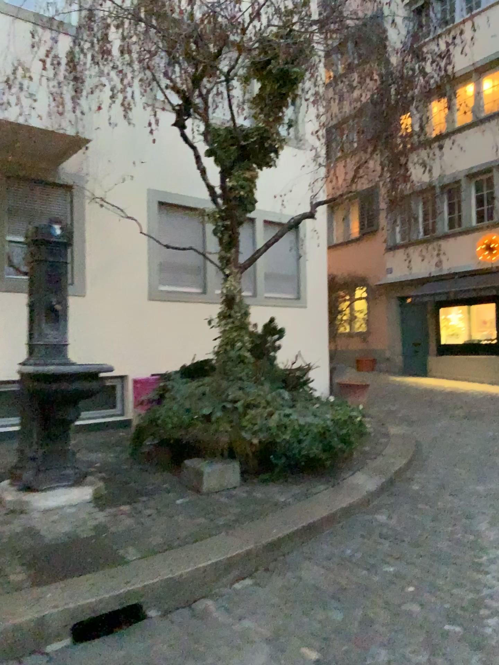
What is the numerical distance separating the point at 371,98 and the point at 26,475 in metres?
3.79

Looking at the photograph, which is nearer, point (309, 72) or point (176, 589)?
point (176, 589)

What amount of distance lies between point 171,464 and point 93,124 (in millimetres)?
2895

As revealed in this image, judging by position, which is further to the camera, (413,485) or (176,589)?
(413,485)

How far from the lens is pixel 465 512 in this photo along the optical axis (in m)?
4.11

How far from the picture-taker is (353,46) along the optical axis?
379 centimetres

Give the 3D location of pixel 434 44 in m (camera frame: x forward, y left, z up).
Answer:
(3.67, -1.23, 1.87)

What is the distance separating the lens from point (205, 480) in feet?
14.2

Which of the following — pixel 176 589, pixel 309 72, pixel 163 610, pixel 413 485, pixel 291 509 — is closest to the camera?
pixel 163 610

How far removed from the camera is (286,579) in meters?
3.11

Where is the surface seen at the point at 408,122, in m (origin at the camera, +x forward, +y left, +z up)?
(4.17, -1.20, 1.53)

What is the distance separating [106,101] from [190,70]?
0.78 metres

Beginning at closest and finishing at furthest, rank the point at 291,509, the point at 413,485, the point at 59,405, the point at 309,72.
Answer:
the point at 309,72, the point at 291,509, the point at 59,405, the point at 413,485

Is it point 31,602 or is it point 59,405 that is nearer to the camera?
point 31,602

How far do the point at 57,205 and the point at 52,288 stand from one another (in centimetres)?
65

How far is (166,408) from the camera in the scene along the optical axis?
4926mm

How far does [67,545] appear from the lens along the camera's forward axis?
3162mm

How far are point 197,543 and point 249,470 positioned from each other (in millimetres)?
1595

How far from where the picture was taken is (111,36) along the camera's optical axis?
10.5 ft

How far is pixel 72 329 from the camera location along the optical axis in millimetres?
4977

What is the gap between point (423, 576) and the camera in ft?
10.1

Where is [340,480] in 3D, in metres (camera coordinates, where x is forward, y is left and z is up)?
(4.64, -0.77, -1.31)

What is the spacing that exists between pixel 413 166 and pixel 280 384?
213cm
